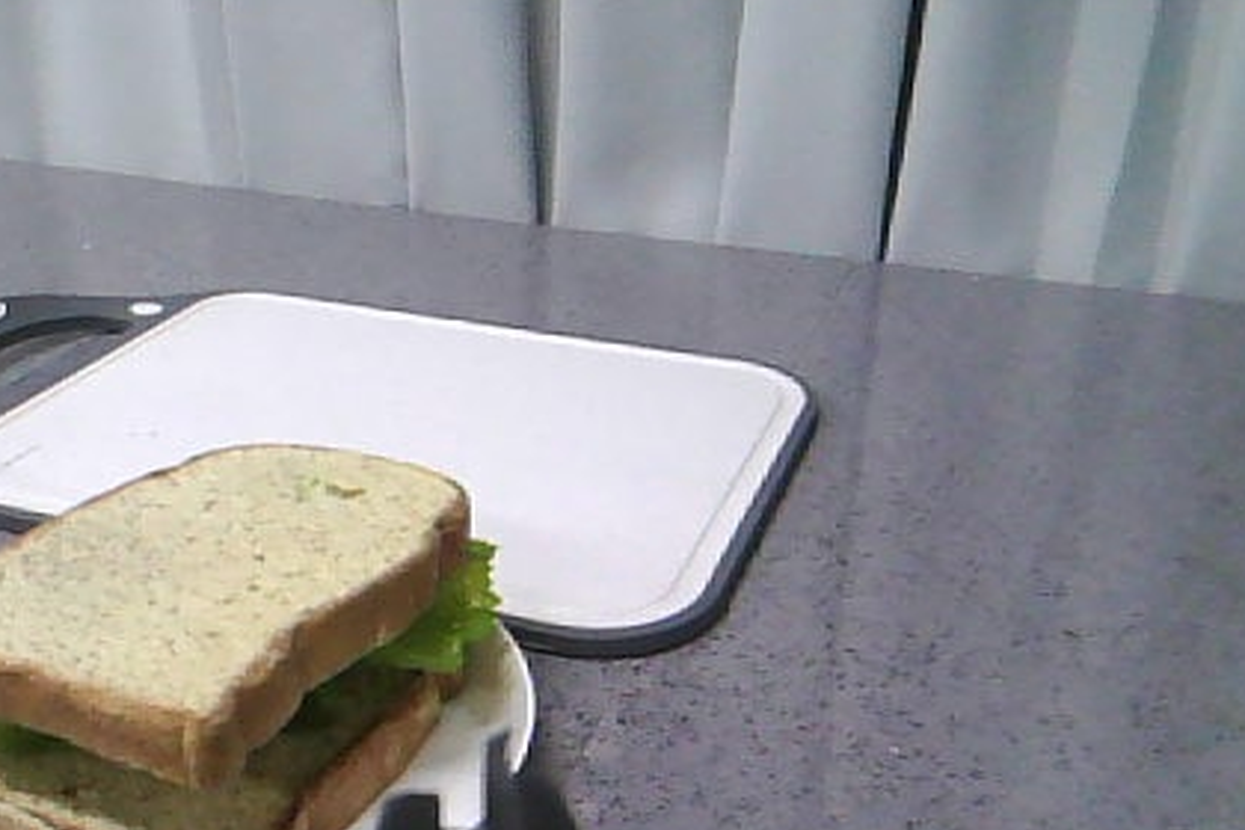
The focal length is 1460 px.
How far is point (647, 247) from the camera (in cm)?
81.7
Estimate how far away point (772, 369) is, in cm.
63.7
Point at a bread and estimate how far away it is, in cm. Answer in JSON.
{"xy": [155, 629], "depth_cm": 34.6}
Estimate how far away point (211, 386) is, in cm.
62.8
